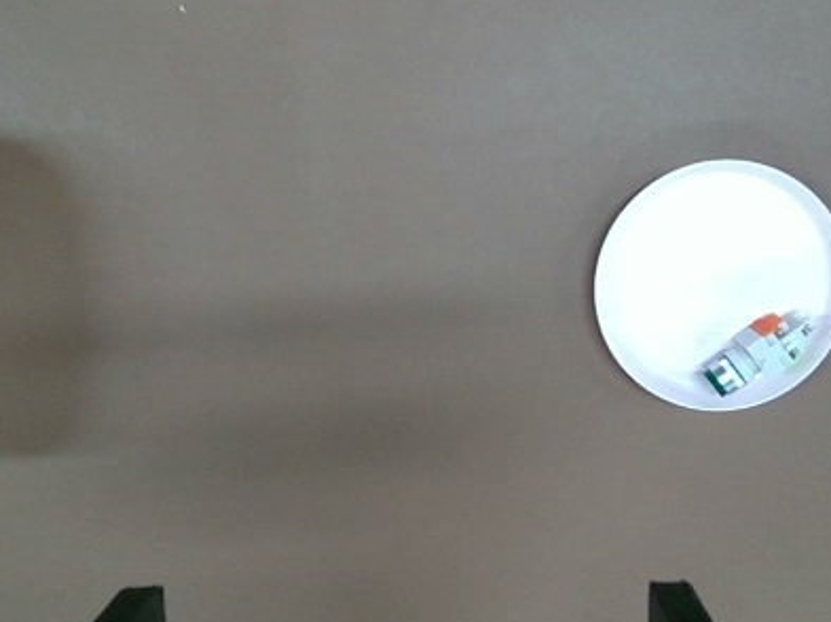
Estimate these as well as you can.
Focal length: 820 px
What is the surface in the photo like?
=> It is a flat, plain, grey-brown surface with some soft shadows on it.
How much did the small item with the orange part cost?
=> The photo can't tell us that.
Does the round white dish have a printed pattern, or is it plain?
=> It looks plain.
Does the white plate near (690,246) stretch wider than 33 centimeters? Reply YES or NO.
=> NO
